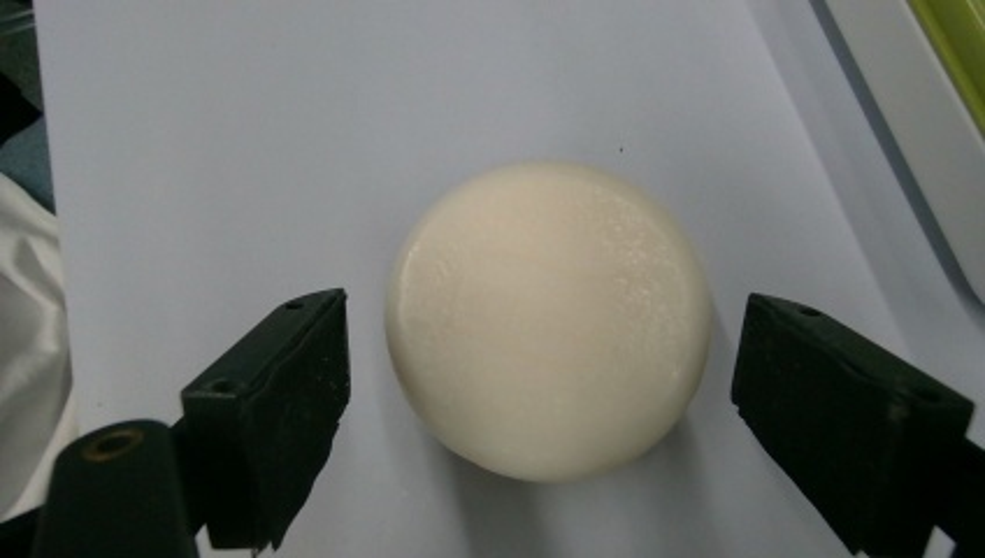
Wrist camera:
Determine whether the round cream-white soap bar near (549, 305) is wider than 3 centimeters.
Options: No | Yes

Yes

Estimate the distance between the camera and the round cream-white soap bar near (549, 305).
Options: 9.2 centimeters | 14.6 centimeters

9.2 centimeters

